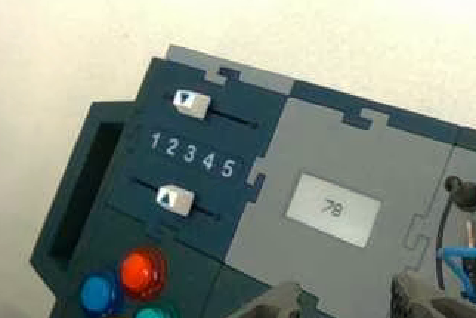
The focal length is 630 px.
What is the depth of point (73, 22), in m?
0.574
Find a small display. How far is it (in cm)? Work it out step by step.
Position in the image: (334, 210)
Opposite edges: (324, 232), (341, 186)
Span in the image = √((341 - 324)² + (232 - 186)²) = 49 px
Physical span ≈ 2.5 cm
Depth = focal length × physical span / span in the image = 630 × 2.5 / 49 = 32.1 cm
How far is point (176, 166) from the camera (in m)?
0.372
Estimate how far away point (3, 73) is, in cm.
60.6
